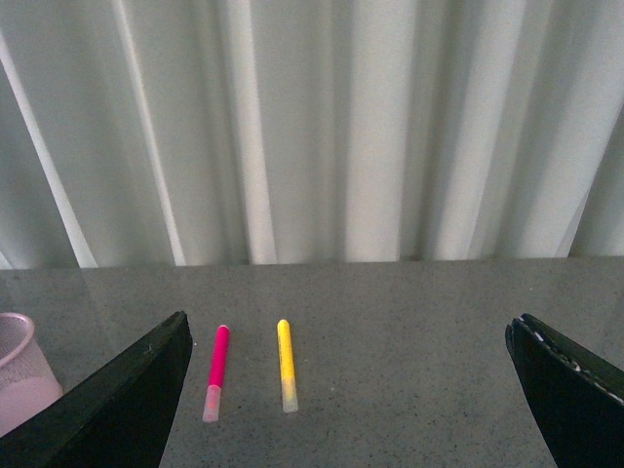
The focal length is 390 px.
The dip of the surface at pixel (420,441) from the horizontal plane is 0°.
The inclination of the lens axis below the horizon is 28°.
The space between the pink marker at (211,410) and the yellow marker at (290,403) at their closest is 2.5 inches.
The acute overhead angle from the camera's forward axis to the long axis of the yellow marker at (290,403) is 7°.
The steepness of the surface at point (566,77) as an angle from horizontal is 88°.
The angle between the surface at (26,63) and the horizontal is 86°.
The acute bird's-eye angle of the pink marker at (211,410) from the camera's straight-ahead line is 4°.
